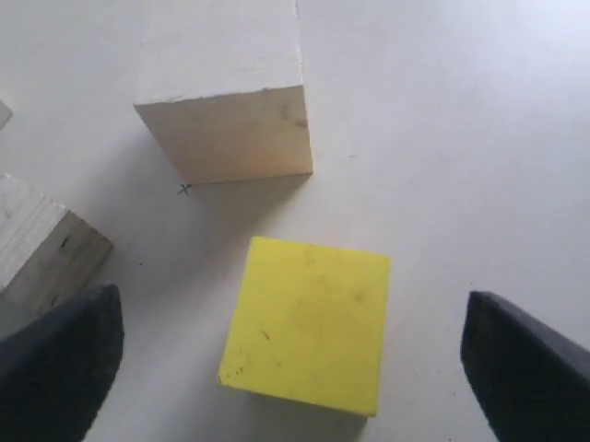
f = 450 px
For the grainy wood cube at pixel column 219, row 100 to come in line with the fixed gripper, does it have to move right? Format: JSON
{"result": true}
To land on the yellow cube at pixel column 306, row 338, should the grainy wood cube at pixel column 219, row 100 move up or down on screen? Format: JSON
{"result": "down"}
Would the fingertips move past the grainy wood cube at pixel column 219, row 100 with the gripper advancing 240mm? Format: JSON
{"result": true}
